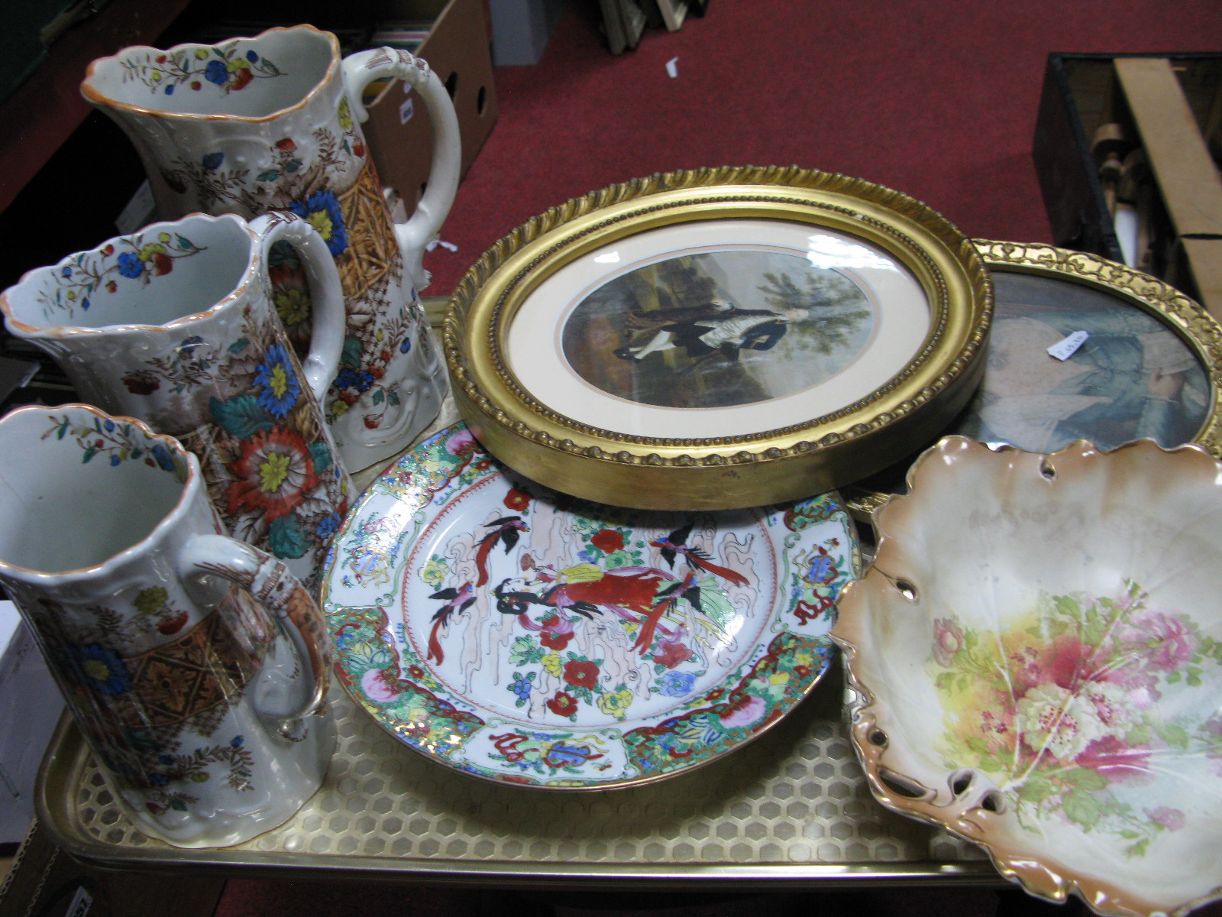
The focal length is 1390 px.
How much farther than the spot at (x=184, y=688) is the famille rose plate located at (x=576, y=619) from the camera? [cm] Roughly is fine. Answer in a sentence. How much farther the famille rose plate located at (x=576, y=619) is than the spot at (x=184, y=688) from the camera: 12 cm.
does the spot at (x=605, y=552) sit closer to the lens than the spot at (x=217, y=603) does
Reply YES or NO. NO
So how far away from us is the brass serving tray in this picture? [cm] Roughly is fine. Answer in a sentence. Along the camera's viewing axis, the brass serving tray is 65 cm out.
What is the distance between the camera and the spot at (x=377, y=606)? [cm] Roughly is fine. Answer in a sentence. The spot at (x=377, y=606) appears at a camera distance of 70 cm.
